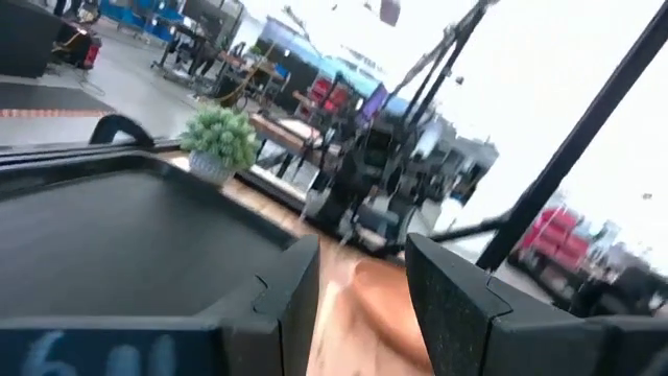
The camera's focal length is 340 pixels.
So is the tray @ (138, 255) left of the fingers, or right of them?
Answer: left
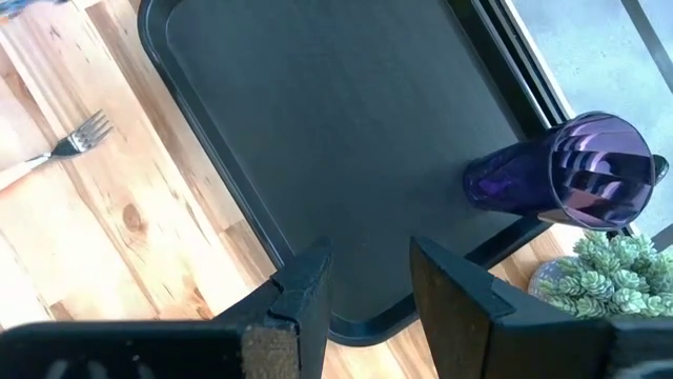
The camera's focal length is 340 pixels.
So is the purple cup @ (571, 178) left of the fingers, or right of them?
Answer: right
